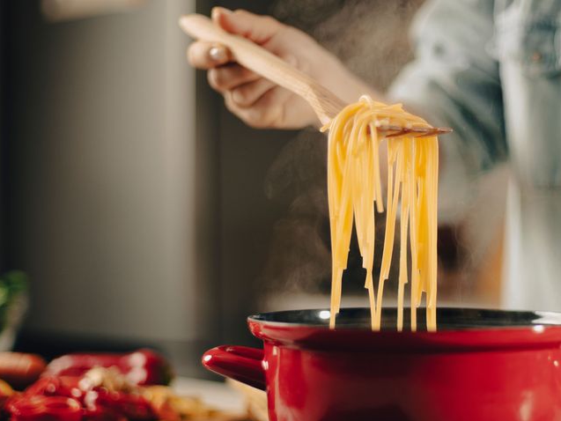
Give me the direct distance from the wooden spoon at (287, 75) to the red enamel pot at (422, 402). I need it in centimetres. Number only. 36.8
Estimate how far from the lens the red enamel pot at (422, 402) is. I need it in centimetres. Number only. 81.8
